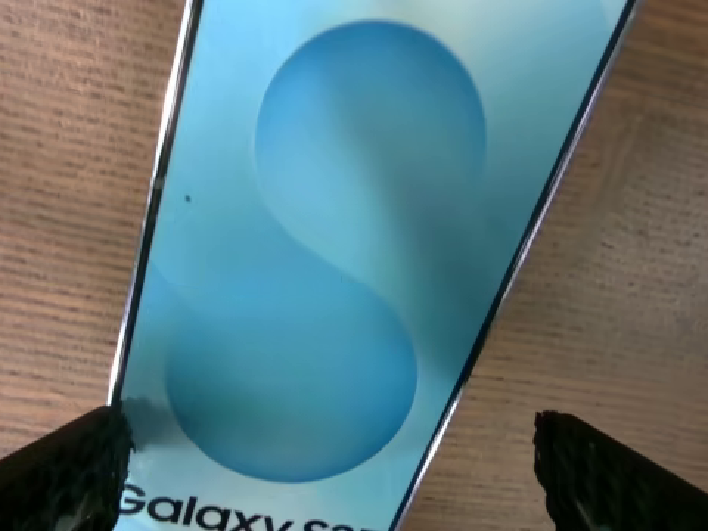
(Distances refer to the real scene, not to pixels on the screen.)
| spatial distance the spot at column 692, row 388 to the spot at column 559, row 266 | 5 cm |
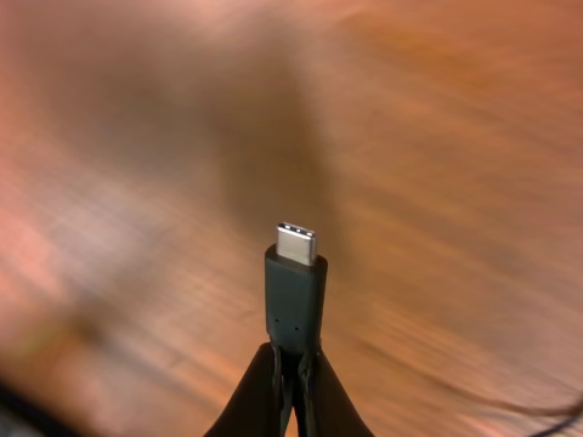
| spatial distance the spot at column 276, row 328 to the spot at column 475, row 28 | 18 cm |
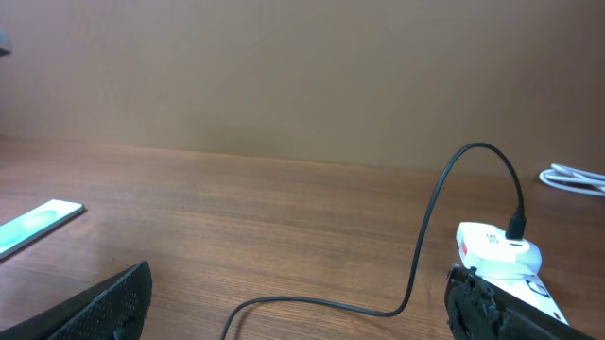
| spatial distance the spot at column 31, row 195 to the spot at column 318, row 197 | 48 cm |
